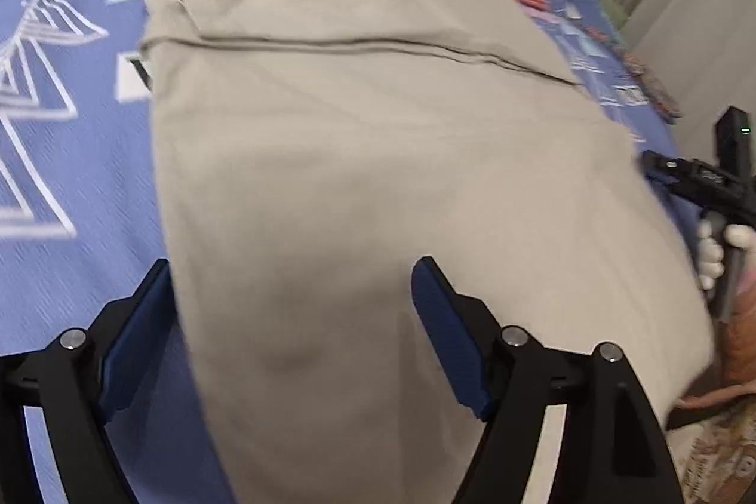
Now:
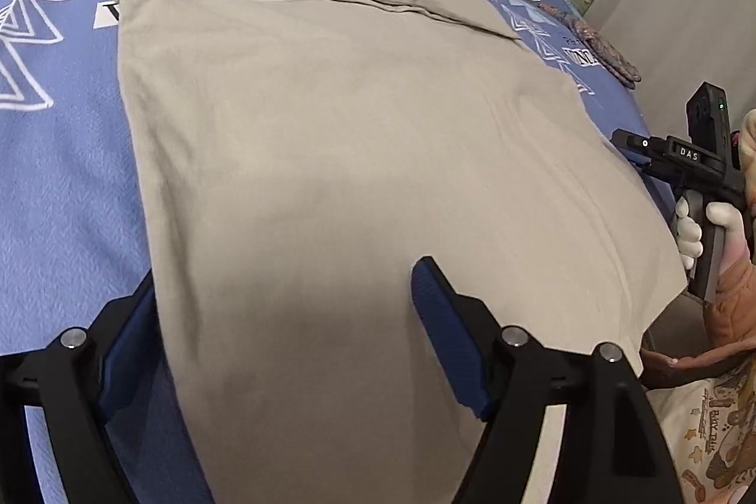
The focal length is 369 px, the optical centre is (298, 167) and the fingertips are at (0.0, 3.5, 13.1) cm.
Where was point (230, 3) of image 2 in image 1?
[291, 61]
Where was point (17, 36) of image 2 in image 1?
[17, 106]
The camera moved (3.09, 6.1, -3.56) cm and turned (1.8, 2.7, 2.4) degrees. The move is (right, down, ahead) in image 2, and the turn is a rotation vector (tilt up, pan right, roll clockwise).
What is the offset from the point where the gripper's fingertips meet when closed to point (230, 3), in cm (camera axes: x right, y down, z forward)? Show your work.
Match in image 1: (291, 61)
Lens distortion: too large to triangulate
Depth by eye ~ 22.4 cm
Right of the camera ~ -4.5 cm
Down from the camera ~ -10.8 cm
From the fingertips = (right, down, depth) - fingertips = (-4.5, -10.8, 22.4) - (0.0, 3.5, 13.1) = (-4.5, -14.3, 9.3) cm
Between the fingers? no
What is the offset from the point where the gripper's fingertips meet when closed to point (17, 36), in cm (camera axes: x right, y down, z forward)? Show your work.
Match in image 1: (17, 106)
Lens distortion: too large to triangulate
Depth by eye ~ 16.6 cm
Right of the camera ~ -17.3 cm
Down from the camera ~ -8.0 cm
From the fingertips = (right, down, depth) - fingertips = (-17.3, -8.0, 16.6) - (0.0, 3.5, 13.1) = (-17.3, -11.5, 3.5) cm
Between the fingers? no
